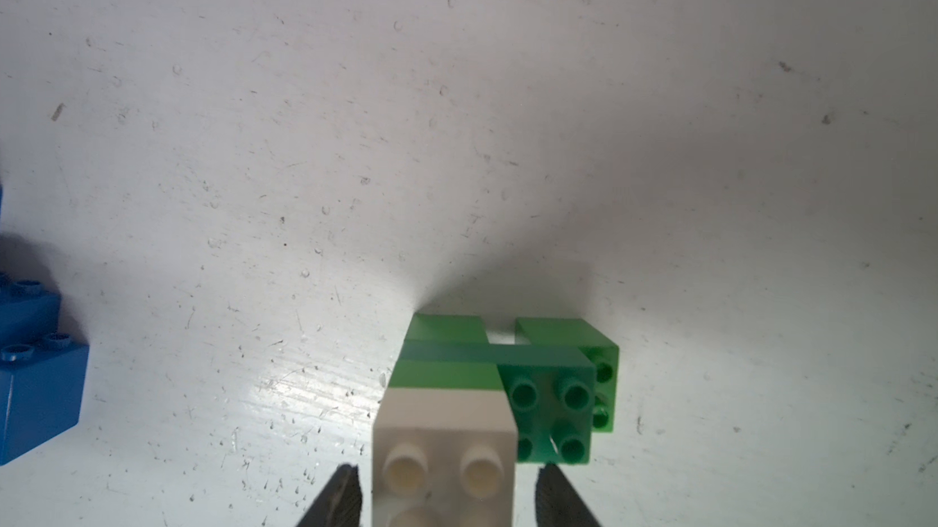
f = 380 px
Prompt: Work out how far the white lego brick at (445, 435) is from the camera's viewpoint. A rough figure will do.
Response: 83 mm

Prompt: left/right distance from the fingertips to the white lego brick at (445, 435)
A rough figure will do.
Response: 1 mm to the left

